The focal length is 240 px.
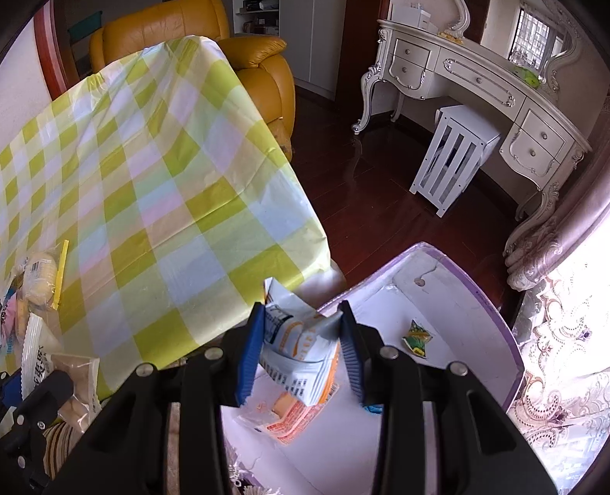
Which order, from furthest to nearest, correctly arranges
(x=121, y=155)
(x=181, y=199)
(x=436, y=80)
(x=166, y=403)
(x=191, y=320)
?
(x=436, y=80) → (x=121, y=155) → (x=181, y=199) → (x=191, y=320) → (x=166, y=403)

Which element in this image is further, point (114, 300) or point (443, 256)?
point (443, 256)

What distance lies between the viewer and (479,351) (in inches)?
9.84

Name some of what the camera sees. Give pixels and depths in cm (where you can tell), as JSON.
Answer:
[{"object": "yellow armchair", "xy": [242, 54], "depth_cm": 78.1}, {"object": "white stool", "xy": [454, 154], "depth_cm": 83.8}, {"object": "small green packet", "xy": [417, 338], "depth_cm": 28.6}, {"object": "ornate white dresser", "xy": [477, 81]}]

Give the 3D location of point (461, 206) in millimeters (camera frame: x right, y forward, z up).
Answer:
(884, 1123, 236)

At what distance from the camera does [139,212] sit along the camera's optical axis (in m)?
0.240

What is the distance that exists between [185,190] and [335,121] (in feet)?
5.037

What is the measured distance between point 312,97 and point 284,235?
1959 millimetres

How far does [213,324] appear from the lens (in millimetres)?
184

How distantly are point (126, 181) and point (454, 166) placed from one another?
1109 mm

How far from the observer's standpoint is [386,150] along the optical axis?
4.426 feet

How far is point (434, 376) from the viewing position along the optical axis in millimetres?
67

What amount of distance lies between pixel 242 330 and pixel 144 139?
1.249 feet

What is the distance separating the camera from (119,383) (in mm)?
141

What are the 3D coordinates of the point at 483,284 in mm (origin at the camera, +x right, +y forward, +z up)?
(831, 873, -171)

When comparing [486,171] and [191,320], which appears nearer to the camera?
[191,320]

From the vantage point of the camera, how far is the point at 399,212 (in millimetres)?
1073

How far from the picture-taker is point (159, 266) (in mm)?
207
